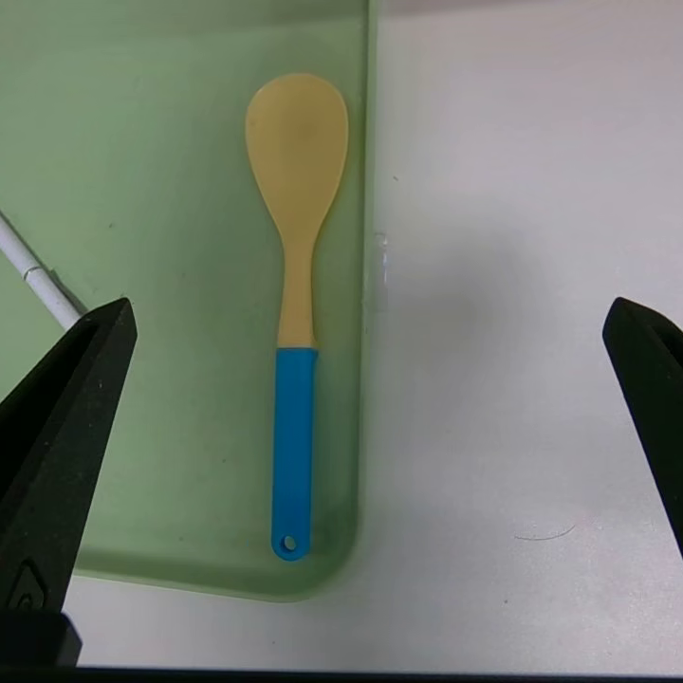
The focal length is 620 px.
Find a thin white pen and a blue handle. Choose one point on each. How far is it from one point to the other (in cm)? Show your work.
Thin white pen: at (37, 278), depth: about 26.5 cm
Blue handle: at (294, 359), depth: about 22.9 cm
Difference across the image: about 11.7 cm
Depth difference = 26.5 - 22.9 = 3.6 cm
Distance = sqrt(difference across the image^2 + depth difference^2) = sqrt(11.7^2 + 3.6^2) = 12.2 cm
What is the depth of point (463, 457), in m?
0.23
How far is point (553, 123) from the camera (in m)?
0.23
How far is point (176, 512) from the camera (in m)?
0.25
